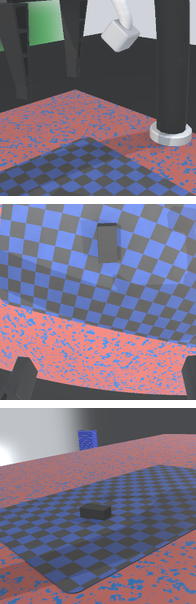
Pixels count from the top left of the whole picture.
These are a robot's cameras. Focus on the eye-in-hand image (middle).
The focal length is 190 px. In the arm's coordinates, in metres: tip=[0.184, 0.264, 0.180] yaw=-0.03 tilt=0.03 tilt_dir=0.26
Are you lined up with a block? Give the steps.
Block: at (107, 242)
Spot straight below the gripper: (109, 254)
Gap right in the image ≈ -0.002 m
Gap up in the image ≈ 0.016 m
Image right, in the arm's axes = (cos(yaw), sin(yaw)) = (cos(-0.03), sin(-0.03)) = (1.000, -0.030)
Image up, in the arm's axes = (-sin(yaw), cos(yaw)) = (0.030, 1.000)
Move = gap right * image right + gap up * image up = -0.002 * (1.000, -0.030) + 0.016 * (0.030, 1.000) = (-0.002, 0.016) m
Target = tip + move = (0.184, 0.264) + (-0.002, 0.016) = (0.182, 0.280) m
Length of the move = sqrt((-0.002)^2 + 0.016^2) = 0.016 m
Lined up (within 0.02 m)? 0.016 < 0.02, so yes
